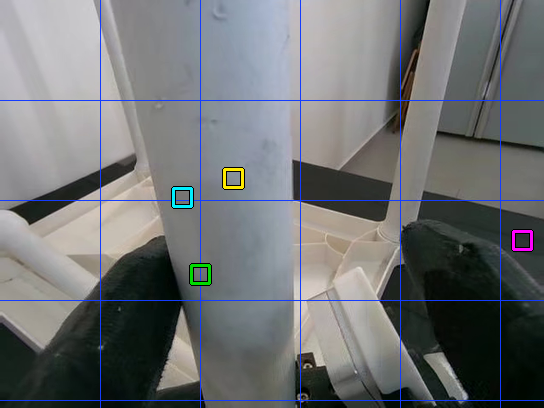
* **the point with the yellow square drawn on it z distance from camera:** 0.06 meters
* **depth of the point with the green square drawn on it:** 0.07 meters
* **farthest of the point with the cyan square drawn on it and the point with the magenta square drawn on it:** the point with the magenta square drawn on it
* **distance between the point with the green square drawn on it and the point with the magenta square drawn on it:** 0.50 meters
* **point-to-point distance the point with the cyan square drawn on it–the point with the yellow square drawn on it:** 0.01 meters
